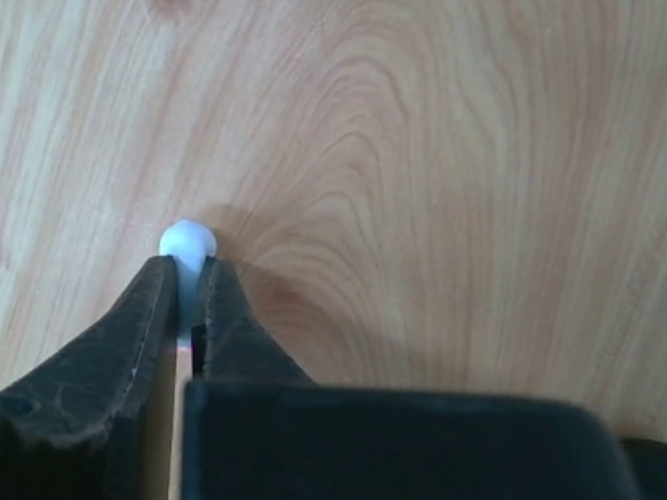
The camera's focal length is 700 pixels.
Point <614, 130> is how far from the camera?
A. 0.241 m B. 0.151 m
Answer:
B.
What's the depth of point <258, 7> in this frame?
A. 0.037 m B. 0.075 m C. 0.154 m
Answer:
C.
If I drew a straight line from point <62, 219> to point <91, 169>, how long would it be?
A. 0.030 m B. 0.015 m
Answer:
B.
What depth would a depth sensor at the camera report for point <368, 114>?
A. 0.155 m B. 0.071 m
Answer:
A.
the depth at point <62, 219>?
A. 0.279 m B. 0.168 m
Answer:
B.
what depth is point <109, 173> at
A. 0.164 m B. 0.102 m C. 0.265 m
Answer:
A.
Range to point <358, 131>?
A. 0.226 m B. 0.108 m C. 0.156 m
Answer:
C.
